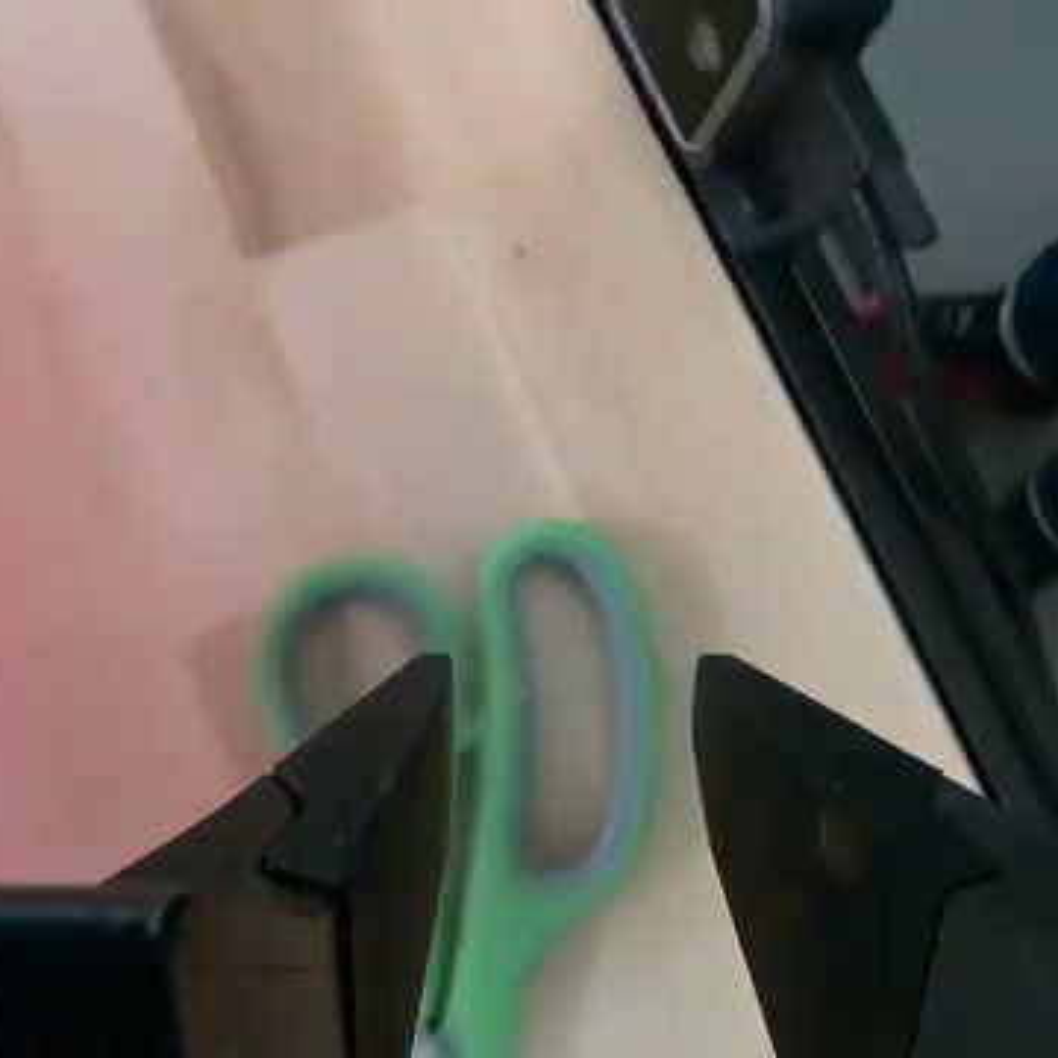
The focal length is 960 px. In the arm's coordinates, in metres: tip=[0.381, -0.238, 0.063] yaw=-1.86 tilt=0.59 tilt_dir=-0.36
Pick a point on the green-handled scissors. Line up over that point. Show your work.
Green-handled scissors: pixel (542, 692)
Spot straight below the gripper: (535, 730)
Error right in the image ≈ 0.001 m
Error up in the image ≈ 0.007 m
Image right, in the arm's axes = (cos(yaw), sin(yaw)) = (cos(-1.86), sin(-1.86)) = (-0.285, -0.958)
Image up, in the arm's axes = (-sin(yaw), cos(yaw)) = (0.958, -0.285)
Move = error right * image right + error up * image up = 0.001 * (-0.285, -0.958) + 0.007 * (0.958, -0.285) = (0.006, -0.003) m
Goal = tip + move = (0.381, -0.238) + (0.006, -0.003) = (0.387, -0.241) m
Length of the move = sqrt(0.006^2 + (-0.003)^2) = 0.007 m
Lined up to begin with (within 0.02 m)? 0.007 < 0.02, so yes
